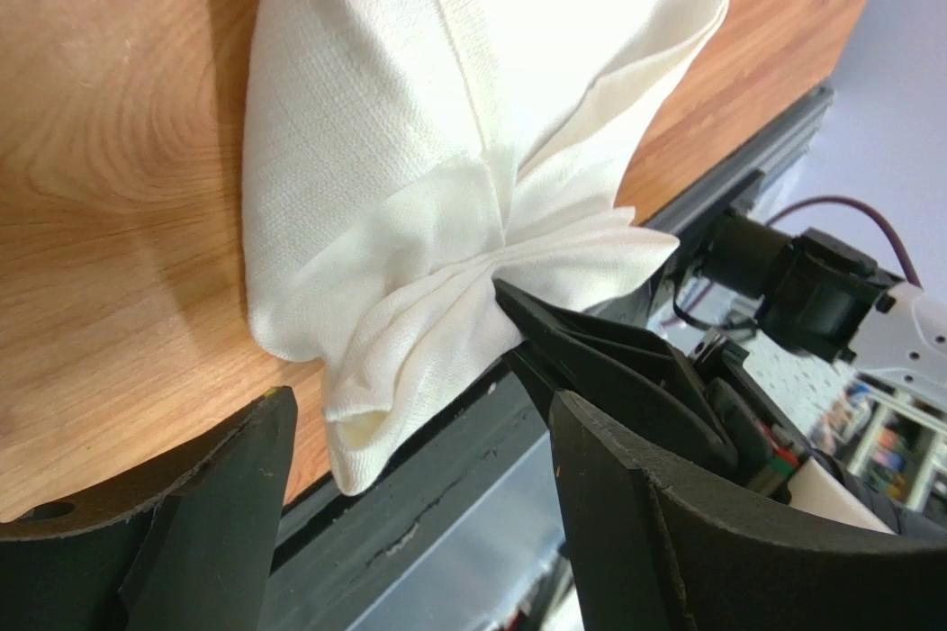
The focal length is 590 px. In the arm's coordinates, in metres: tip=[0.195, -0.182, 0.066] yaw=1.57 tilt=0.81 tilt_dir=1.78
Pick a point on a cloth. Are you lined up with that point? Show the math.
Cloth: at (451, 113)
Spot straight below the gripper: (291, 305)
Offset right in the picture ≈ 0.047 m
Offset up in the picture ≈ 0.052 m
Picture right, in the arm's axes = (cos(yaw), sin(yaw)) = (cos(1.57), sin(1.57)) = (0.001, 1.000)
Picture up, in the arm's axes = (-sin(yaw), cos(yaw)) = (-1.000, 0.001)
Move = offset right × picture right + offset up × picture up = 0.047 × (0.001, 1.000) + 0.052 × (-1.000, 0.001) = (-0.052, 0.047) m
Goal = tip + move = (0.195, -0.182) + (-0.052, 0.047) = (0.143, -0.135) m
Distance to move = √((-0.052)² + 0.047²) = 0.070 m
Lined up (within 0.02 m)? 0.070 ≥ 0.02, so no
